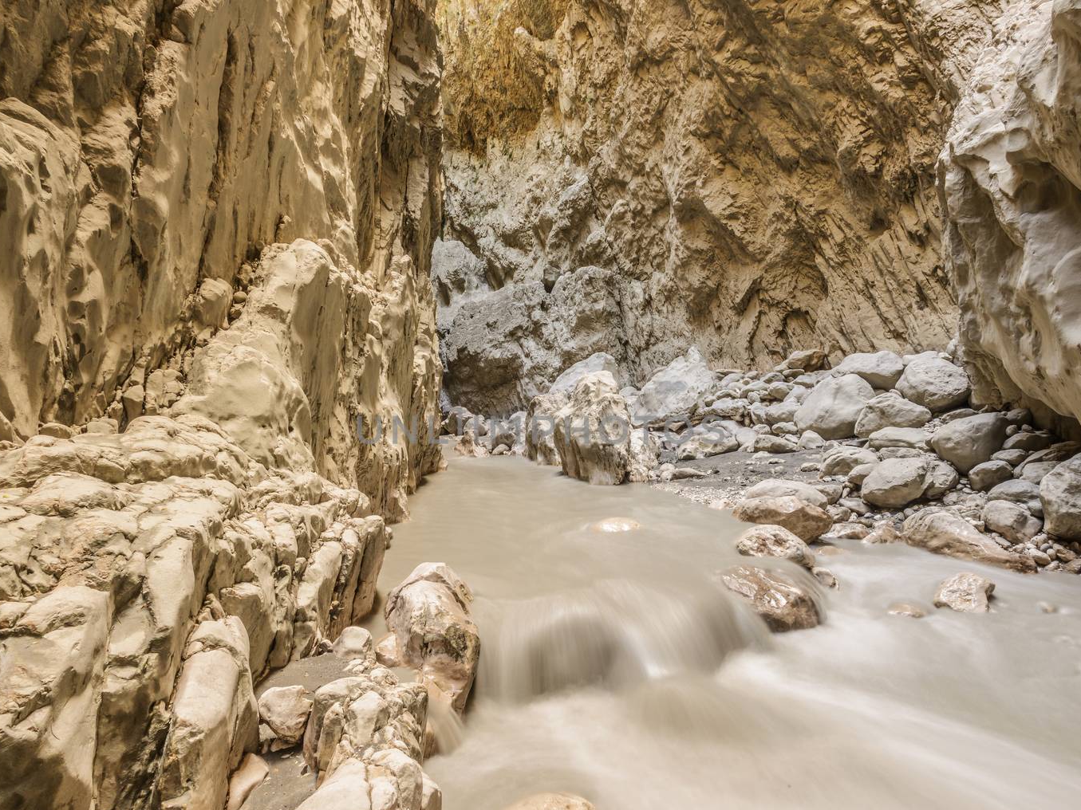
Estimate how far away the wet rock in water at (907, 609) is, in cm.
356.8
